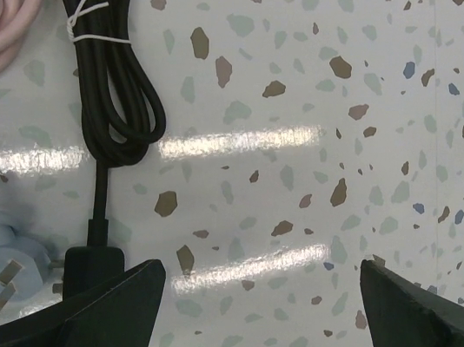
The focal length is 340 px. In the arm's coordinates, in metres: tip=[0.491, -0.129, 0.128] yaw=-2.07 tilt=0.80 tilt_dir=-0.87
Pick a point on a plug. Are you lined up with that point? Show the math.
Plug: at (87, 265)
Where the gripper would land, going straight down: (213, 228)
Gap right in the image ≈ -0.080 m
Gap up in the image ≈ -0.013 m
Image right, in the arm's axes = (cos(yaw), sin(yaw)) = (cos(-2.07), sin(-2.07)) = (-0.479, -0.878)
Image up, in the arm's axes = (-sin(yaw), cos(yaw)) = (0.878, -0.479)
Move = gap right × image right + gap up × image up = -0.080 × (-0.479, -0.878) + (-0.013) × (0.878, -0.479) = (0.027, 0.076) m
Target = tip + move = (0.491, -0.129) + (0.027, 0.076) = (0.518, -0.053) m
Distance to move = √(0.027² + 0.076²) = 0.081 m
Lined up (within 0.02 m)? 0.081 ≥ 0.02, so no
